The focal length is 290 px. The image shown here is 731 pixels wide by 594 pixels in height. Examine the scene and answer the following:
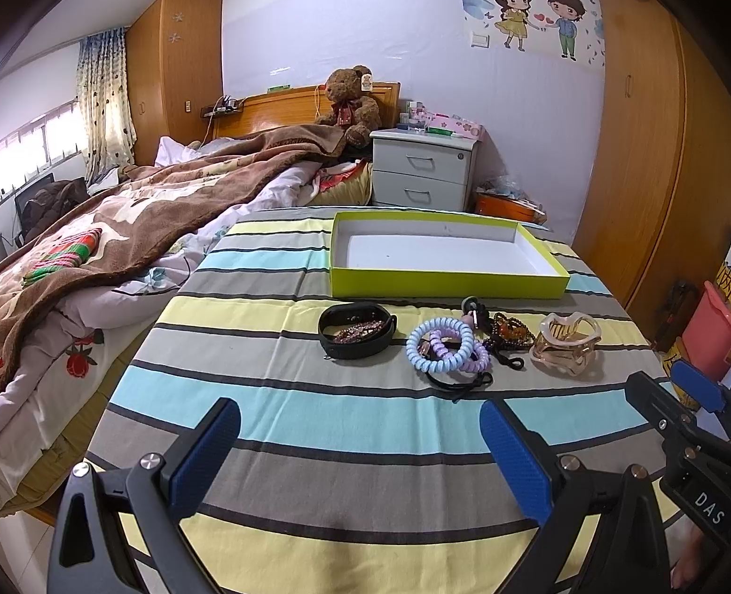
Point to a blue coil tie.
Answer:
[438, 345]

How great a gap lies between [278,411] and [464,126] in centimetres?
137.3

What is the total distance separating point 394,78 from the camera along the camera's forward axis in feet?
4.051

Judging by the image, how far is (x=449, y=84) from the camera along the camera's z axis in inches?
45.10

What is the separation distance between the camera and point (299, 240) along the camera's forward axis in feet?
1.267

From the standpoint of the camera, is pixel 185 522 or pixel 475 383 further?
pixel 475 383

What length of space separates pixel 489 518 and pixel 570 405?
0.400ft

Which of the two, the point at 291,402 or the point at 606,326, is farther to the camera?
the point at 606,326

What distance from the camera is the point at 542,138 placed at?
1.089 metres

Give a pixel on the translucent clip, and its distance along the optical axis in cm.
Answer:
[568,343], 19.4 cm

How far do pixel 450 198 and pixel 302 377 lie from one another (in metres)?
1.032

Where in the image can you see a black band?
(356, 334)

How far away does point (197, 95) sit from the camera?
1497 millimetres

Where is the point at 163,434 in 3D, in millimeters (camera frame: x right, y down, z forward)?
(-147, 97, 155)

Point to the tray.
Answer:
(445, 280)

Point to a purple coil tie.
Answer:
(471,357)

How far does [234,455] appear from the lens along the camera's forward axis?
5.99 inches

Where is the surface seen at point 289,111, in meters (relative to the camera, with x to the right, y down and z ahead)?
(-0.466, -1.179, 1.506)

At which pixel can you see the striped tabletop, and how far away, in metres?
[316, 416], 0.182 metres

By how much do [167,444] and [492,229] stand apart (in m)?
0.466

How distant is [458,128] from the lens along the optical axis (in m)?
1.124

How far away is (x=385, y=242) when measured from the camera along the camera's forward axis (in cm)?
37.7

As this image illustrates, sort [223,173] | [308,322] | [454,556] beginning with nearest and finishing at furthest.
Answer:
[454,556]
[308,322]
[223,173]
